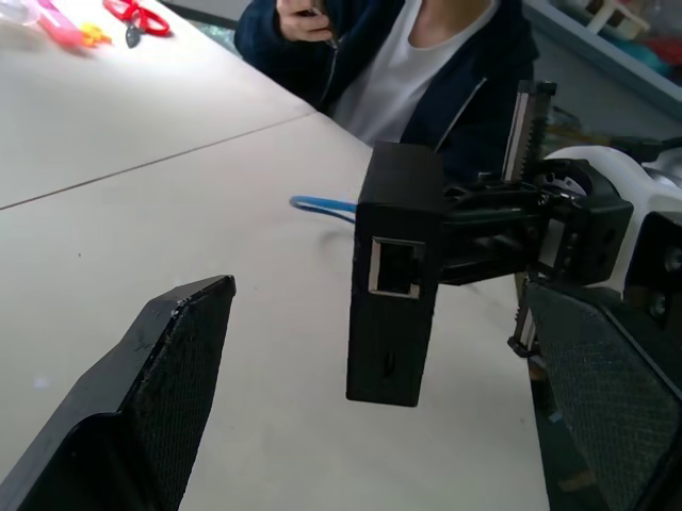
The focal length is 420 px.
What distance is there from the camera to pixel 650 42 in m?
1.04

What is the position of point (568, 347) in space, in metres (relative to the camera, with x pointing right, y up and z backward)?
(0.045, -0.018, -0.083)

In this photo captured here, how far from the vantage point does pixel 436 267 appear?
0.327ft

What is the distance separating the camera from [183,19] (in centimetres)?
70.0

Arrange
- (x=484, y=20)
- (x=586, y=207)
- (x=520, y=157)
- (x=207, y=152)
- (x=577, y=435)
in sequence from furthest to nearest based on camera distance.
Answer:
(x=484, y=20)
(x=207, y=152)
(x=520, y=157)
(x=586, y=207)
(x=577, y=435)

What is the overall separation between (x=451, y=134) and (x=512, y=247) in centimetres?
64.3

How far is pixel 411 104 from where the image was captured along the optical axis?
2.491 ft

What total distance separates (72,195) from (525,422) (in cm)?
38.0

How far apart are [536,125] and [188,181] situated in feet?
0.95

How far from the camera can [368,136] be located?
2.653ft

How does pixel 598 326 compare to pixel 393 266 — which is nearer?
pixel 598 326

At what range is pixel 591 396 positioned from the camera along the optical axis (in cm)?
7.5

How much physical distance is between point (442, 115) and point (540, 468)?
58.2cm

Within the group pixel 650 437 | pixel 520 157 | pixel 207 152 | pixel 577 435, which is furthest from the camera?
pixel 207 152

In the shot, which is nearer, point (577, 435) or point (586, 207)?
point (577, 435)

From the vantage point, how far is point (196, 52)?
0.60m

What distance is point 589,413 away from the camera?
0.08m

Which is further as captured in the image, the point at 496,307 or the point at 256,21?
the point at 256,21

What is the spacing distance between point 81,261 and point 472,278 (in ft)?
0.73

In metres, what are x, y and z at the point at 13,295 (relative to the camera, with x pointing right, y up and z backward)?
(-0.165, -0.019, -0.209)

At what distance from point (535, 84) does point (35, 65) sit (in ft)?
1.44

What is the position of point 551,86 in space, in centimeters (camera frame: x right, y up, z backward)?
(7.4, 6.1, -14.8)

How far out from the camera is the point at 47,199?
0.27 m
